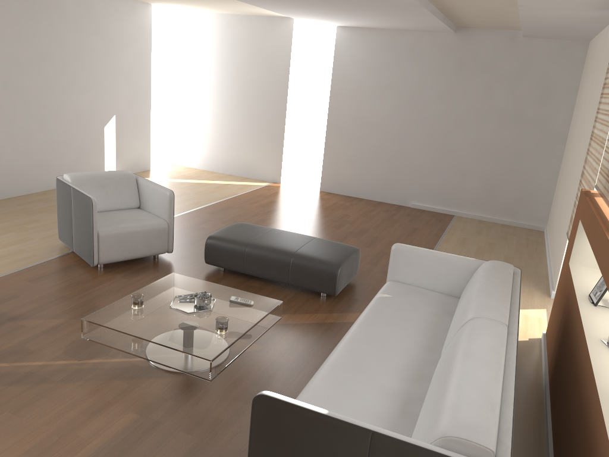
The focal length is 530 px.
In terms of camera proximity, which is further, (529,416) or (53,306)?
(53,306)

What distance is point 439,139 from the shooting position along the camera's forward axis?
764 centimetres

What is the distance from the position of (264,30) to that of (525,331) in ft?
20.2

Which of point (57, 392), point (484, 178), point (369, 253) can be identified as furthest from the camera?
point (484, 178)

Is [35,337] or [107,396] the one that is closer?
[107,396]

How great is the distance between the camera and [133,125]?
828 cm

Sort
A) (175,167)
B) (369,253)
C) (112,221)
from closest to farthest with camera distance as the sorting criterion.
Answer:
(112,221), (369,253), (175,167)

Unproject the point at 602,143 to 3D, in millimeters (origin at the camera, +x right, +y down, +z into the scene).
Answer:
(2134, -611, 3774)

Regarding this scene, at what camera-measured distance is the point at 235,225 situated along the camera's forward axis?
508cm

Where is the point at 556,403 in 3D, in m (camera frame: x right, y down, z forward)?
(1.39, 0.96, 2.91)

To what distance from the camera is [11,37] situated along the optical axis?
610cm

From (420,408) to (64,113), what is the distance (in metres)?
6.34

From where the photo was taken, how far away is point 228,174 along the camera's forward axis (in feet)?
29.9

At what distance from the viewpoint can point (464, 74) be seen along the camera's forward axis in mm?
7306

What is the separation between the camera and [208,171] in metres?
9.24

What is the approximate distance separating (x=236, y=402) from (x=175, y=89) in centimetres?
729

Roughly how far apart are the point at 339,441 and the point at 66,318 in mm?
2577

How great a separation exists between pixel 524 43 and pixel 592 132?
299 centimetres

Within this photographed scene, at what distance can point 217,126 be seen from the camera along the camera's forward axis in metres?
8.99

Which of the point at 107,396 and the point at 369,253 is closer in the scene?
the point at 107,396

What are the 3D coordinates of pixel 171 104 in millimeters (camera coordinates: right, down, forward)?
(-2331, -2174, 9247)

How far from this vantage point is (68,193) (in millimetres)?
4698

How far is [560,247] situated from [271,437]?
13.9 feet
